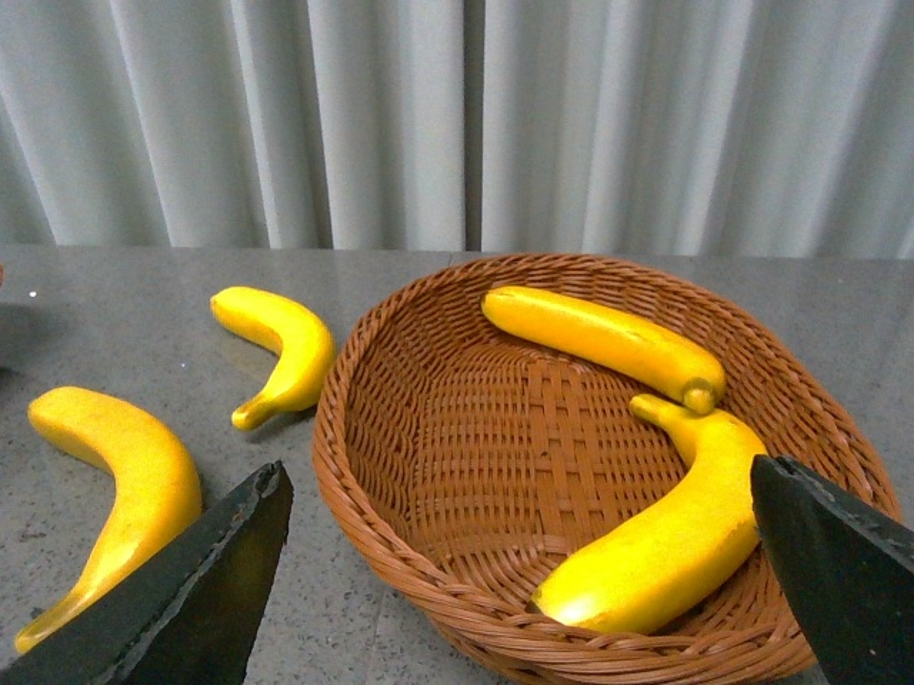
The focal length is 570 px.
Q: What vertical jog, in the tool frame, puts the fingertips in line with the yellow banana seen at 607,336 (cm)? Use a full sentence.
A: For the arm to point straight at the yellow banana seen at 607,336, its up/down shift in the end effector's frame is 11.2 centimetres down.
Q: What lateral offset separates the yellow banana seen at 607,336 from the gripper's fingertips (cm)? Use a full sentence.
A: The lateral shift required before the jaws line up with the yellow banana seen at 607,336 is 9.1 centimetres to the right.
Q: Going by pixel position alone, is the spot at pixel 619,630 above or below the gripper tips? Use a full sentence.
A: In the picture, the spot at pixel 619,630 is below the gripper tips.
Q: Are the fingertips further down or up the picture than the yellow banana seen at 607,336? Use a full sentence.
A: In the picture, the fingertips appear further down.
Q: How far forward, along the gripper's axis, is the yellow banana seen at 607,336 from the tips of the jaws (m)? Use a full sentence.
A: The fingertips would draw level with the yellow banana seen at 607,336 after a forward move of 0.257 metres.
